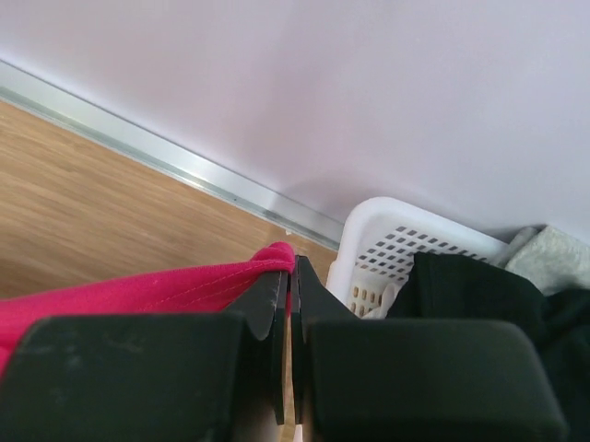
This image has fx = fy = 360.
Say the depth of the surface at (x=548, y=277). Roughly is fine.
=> 0.28 m
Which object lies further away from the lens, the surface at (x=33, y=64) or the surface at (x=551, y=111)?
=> the surface at (x=33, y=64)
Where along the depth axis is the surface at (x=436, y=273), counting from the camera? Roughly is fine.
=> 0.29 m
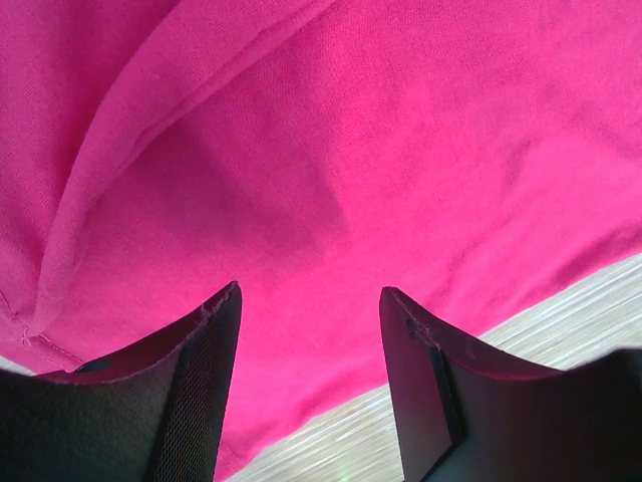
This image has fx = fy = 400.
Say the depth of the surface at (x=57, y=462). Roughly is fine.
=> 0.05 m
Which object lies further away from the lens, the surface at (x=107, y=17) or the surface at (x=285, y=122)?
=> the surface at (x=285, y=122)
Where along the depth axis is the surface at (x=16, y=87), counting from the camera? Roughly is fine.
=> 0.11 m
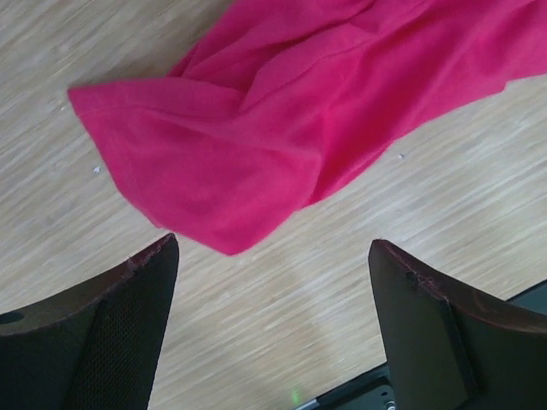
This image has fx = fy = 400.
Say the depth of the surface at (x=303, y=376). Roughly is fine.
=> 0.37 m
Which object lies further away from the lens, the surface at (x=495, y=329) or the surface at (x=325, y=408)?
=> the surface at (x=325, y=408)
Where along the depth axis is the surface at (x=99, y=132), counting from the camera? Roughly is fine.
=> 0.20 m
